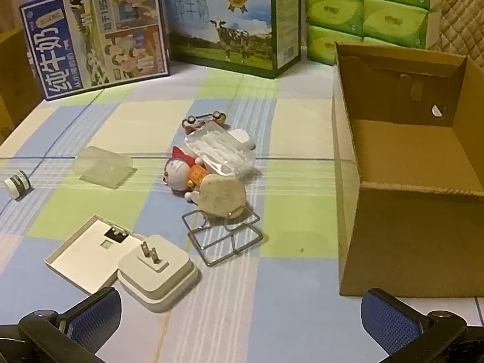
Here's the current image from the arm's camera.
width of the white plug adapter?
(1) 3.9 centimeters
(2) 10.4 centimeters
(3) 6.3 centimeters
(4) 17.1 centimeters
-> 3
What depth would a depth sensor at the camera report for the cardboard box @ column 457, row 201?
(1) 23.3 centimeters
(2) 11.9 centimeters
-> 1
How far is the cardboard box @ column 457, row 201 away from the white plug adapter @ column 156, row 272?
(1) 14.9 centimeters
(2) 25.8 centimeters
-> 2
